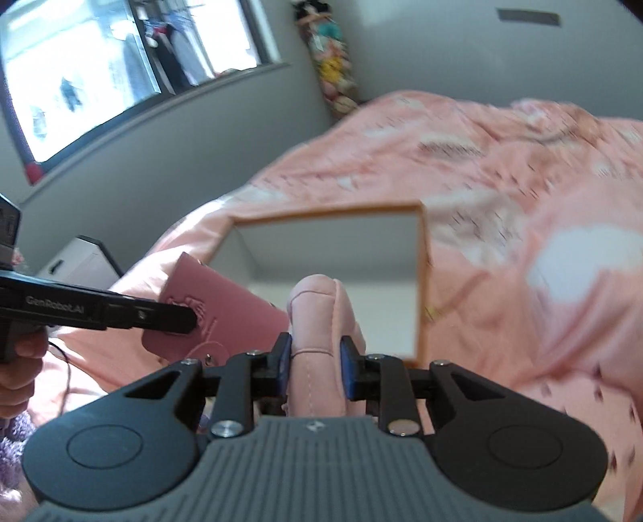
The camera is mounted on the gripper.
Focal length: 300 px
<question>Do you see a soft pink pouch anywhere?</question>
<answer>yes</answer>
